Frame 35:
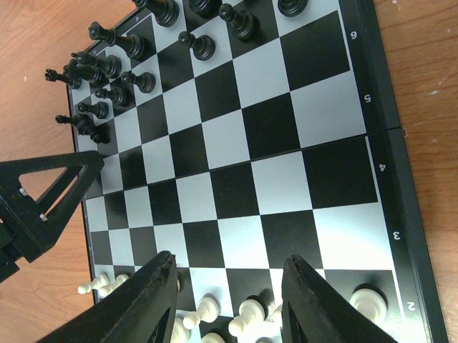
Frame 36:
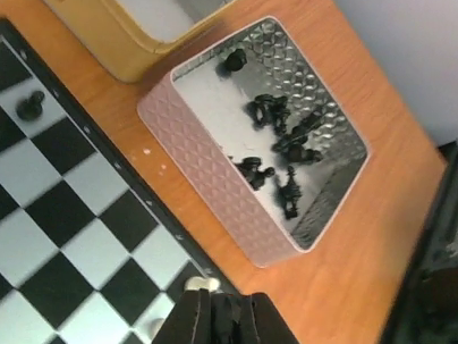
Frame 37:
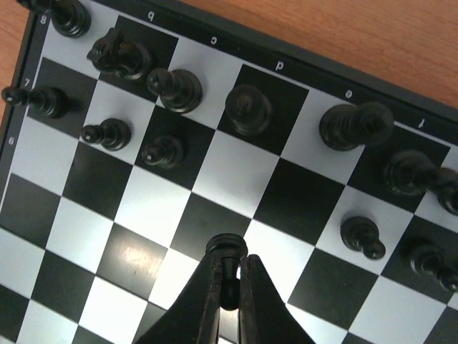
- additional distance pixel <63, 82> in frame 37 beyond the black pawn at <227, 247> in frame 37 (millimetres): 39
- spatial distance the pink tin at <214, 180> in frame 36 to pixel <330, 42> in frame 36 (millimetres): 335
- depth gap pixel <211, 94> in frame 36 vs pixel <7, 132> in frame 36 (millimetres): 141
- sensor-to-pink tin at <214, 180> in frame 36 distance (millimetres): 336
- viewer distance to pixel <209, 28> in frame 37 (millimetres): 124
